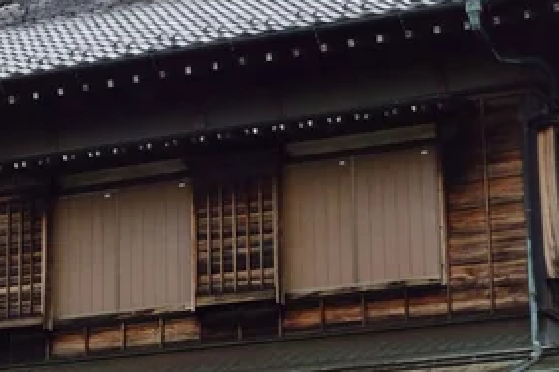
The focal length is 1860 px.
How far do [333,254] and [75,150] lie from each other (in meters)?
3.58

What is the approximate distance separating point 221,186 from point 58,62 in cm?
257

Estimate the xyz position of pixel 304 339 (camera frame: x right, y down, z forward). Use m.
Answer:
(0.28, 1.74, 21.17)

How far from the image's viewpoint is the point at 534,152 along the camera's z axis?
20.9 m

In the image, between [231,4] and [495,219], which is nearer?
[495,219]

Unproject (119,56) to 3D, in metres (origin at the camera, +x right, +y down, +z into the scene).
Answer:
(-1.89, -1.54, 21.92)

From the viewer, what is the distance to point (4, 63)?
23561 millimetres

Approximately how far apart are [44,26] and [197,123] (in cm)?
571

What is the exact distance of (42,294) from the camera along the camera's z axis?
73.9 feet

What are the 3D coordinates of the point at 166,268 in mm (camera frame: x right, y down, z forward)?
(-1346, 985, 22121)

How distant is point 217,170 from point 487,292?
11.8 ft

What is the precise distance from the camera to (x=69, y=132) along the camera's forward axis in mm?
22915

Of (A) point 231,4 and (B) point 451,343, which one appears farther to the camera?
(A) point 231,4

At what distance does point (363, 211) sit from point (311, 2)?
10.0 feet

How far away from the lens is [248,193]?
2185cm

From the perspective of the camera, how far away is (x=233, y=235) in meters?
21.8

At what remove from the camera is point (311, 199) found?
853 inches

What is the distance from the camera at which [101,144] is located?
2261 centimetres

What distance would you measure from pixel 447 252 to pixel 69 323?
4736mm

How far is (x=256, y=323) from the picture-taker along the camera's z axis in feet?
70.4
